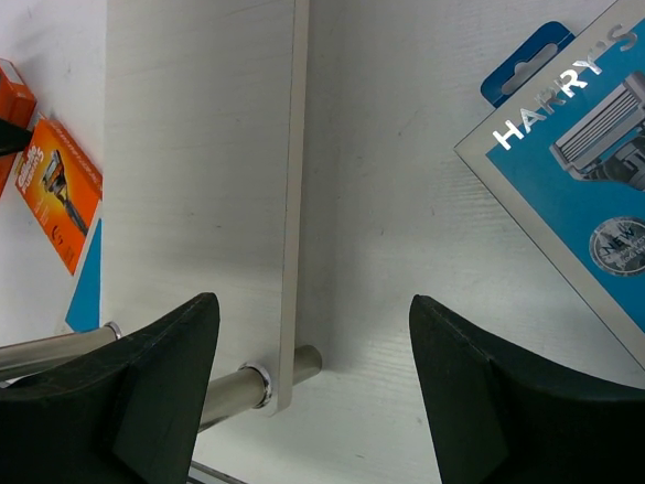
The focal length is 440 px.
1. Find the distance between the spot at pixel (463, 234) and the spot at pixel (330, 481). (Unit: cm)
21.4
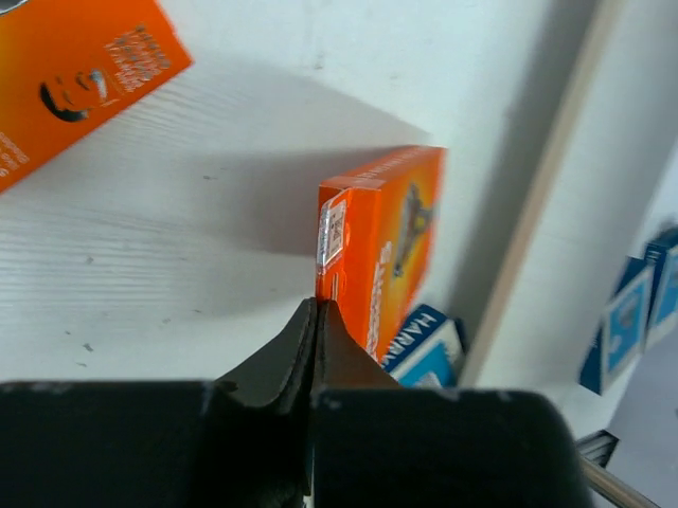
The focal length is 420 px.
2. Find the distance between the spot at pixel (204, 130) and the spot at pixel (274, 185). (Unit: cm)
5.3
